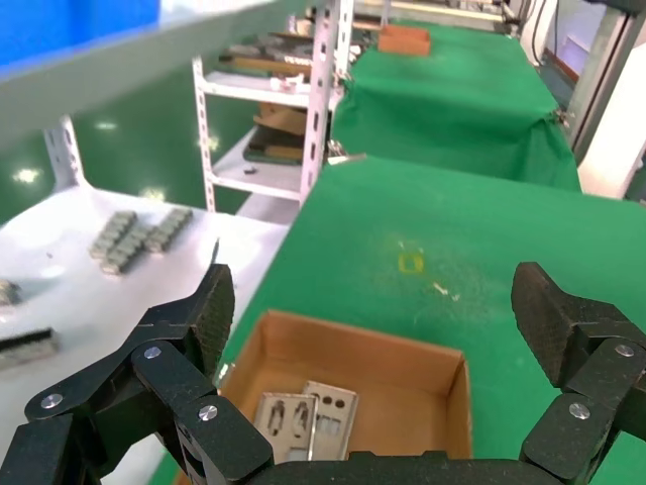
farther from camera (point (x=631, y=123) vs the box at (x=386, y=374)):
Point (x=631, y=123).
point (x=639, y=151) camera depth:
5 ft.
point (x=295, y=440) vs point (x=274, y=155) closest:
Point (x=295, y=440).
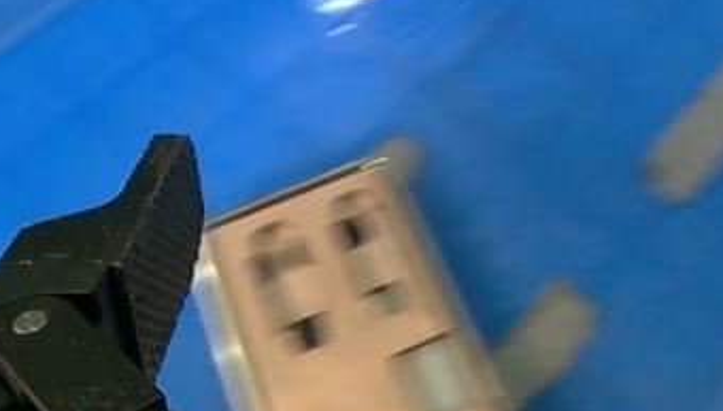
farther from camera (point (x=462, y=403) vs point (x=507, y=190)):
Point (x=507, y=190).
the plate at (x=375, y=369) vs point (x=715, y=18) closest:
The plate at (x=375, y=369).
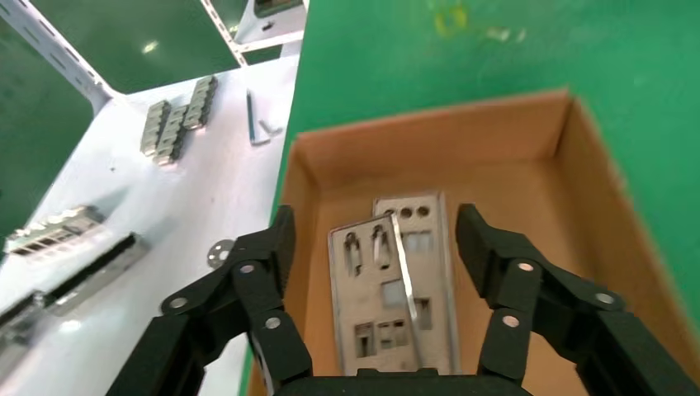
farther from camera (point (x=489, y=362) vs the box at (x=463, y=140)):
The box at (x=463, y=140).
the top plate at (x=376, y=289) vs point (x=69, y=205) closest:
The top plate at (x=376, y=289).
